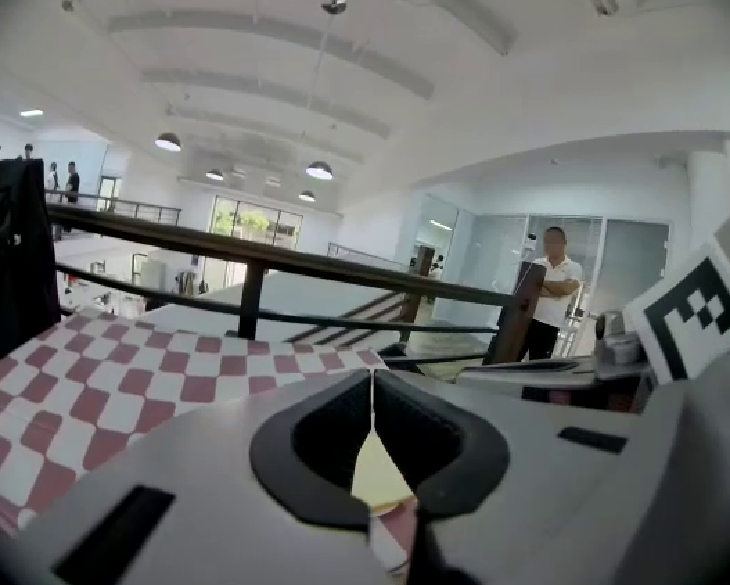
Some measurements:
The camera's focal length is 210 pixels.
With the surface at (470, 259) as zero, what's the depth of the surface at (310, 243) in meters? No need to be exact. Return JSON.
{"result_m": 2.1}

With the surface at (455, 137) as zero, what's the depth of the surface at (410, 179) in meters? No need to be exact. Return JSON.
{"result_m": 0.8}

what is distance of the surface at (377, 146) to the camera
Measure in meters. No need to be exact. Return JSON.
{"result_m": 3.8}

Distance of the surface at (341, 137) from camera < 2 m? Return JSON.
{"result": false}

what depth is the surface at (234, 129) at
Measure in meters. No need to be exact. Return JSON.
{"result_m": 3.6}

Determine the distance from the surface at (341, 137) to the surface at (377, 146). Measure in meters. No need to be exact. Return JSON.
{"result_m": 0.8}

